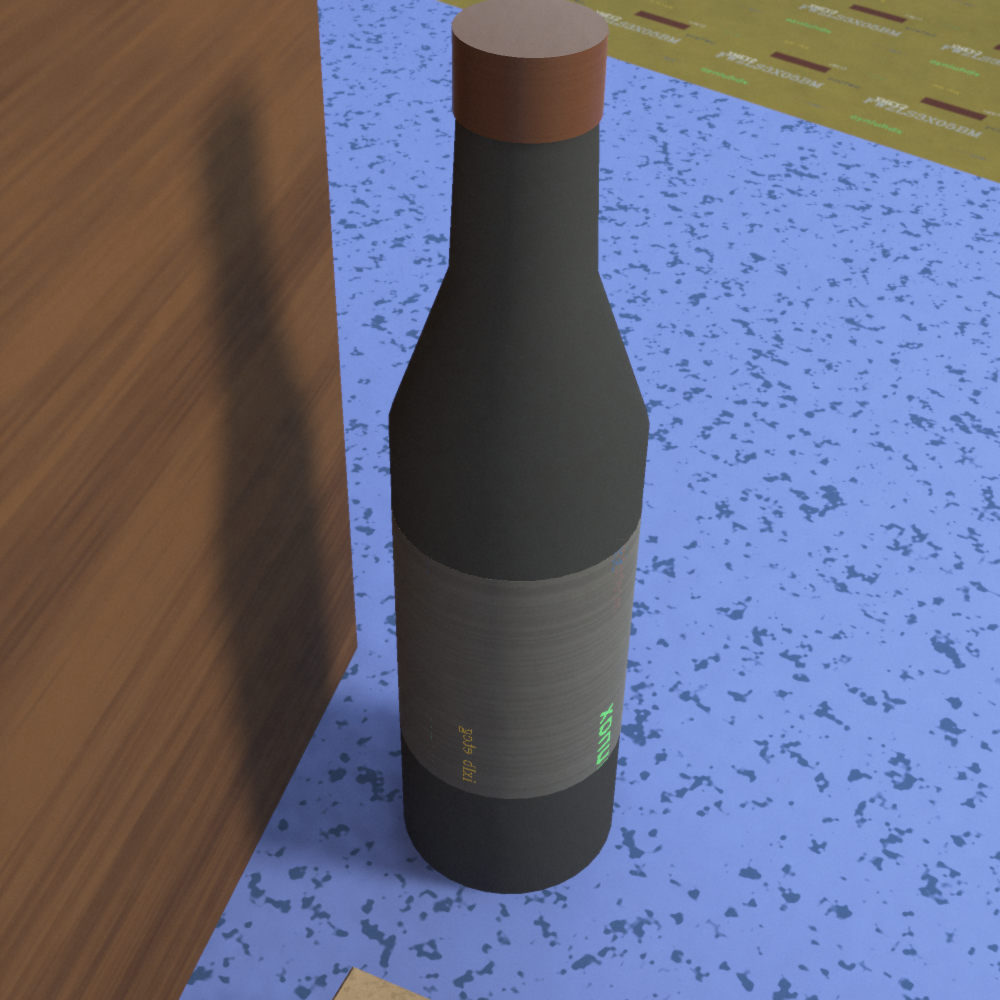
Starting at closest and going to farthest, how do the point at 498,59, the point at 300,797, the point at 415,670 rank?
the point at 498,59 → the point at 415,670 → the point at 300,797

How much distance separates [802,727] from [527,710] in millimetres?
129

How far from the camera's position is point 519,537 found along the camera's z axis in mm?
333

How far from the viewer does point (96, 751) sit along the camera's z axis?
31.3 centimetres

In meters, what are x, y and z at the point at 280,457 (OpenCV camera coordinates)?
(-0.056, -0.011, 0.386)

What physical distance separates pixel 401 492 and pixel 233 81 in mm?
96

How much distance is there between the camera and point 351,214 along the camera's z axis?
705 mm

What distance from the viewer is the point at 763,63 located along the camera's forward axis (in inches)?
109.55

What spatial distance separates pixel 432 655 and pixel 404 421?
0.062 m

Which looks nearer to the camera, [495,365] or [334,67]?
[495,365]

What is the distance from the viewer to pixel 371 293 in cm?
65.1

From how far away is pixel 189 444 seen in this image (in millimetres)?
330

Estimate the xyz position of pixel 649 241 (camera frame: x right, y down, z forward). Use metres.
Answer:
(0.068, -0.117, 0.689)

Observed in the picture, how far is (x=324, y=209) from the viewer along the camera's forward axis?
0.383 metres

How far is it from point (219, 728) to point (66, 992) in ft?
0.256

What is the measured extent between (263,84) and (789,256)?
393mm

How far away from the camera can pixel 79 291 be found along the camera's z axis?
0.271 m

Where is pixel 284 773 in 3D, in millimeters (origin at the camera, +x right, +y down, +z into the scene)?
(-62, 79, 437)

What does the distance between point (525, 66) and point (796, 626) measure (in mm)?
265

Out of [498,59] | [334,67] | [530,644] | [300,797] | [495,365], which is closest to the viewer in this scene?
[498,59]

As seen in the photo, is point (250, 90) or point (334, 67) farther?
point (334, 67)

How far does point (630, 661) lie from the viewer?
48.3 centimetres
